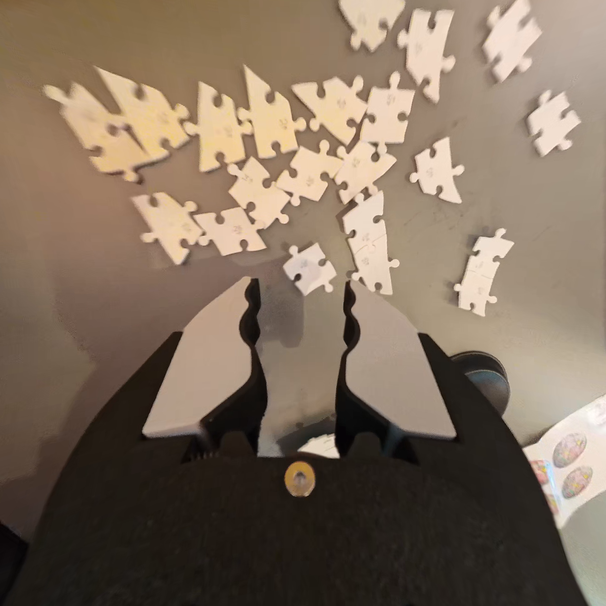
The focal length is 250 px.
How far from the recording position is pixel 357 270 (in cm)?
17.5

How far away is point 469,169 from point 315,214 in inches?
4.26

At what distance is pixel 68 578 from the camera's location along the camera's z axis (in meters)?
0.04

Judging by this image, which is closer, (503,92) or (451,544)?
(451,544)

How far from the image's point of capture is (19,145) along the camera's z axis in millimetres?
125

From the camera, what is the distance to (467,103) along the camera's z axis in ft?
0.51

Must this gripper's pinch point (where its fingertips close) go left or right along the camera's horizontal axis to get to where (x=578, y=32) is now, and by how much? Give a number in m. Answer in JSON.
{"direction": "right", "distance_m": 0.169}

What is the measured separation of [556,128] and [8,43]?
0.30 meters

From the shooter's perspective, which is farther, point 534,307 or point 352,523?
point 534,307

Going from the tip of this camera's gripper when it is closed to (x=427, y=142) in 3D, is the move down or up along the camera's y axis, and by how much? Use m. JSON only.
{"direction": "up", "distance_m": 0.090}

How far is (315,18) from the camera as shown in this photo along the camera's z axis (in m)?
0.13

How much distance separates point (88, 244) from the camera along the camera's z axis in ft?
0.47

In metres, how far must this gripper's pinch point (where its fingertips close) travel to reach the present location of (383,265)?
0.07

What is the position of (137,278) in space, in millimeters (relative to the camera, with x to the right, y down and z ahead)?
(-99, -14, 153)

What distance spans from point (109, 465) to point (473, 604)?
6.8cm

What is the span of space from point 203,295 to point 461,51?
0.21m

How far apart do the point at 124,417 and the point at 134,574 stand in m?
0.03

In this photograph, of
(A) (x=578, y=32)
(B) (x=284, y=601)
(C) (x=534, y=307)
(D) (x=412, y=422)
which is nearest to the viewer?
(B) (x=284, y=601)

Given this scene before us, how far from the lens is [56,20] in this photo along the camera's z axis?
115 mm

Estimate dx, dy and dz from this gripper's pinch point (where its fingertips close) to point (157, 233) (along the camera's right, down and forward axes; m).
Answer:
(-0.082, -0.030, 0.002)

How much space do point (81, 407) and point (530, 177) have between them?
0.34 m

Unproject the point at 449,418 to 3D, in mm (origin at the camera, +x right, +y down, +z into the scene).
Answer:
(37, 29, 64)

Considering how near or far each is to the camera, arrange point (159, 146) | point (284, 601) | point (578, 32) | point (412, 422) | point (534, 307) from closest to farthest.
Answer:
point (284, 601)
point (412, 422)
point (159, 146)
point (578, 32)
point (534, 307)

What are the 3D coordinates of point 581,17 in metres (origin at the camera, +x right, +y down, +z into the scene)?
(0.168, -0.172, 0.153)

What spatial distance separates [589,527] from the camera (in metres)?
0.32

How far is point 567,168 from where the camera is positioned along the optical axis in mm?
181

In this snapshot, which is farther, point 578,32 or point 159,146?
point 578,32
